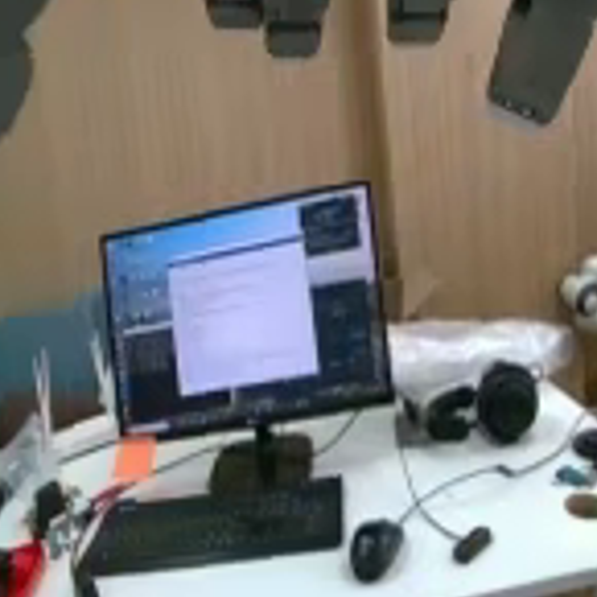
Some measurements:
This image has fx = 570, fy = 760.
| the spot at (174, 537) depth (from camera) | 96 centimetres |
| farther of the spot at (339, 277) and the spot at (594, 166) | the spot at (594, 166) |
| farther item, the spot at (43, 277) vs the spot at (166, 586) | the spot at (43, 277) |
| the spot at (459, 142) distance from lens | 258 centimetres |
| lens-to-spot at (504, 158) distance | 260 centimetres |
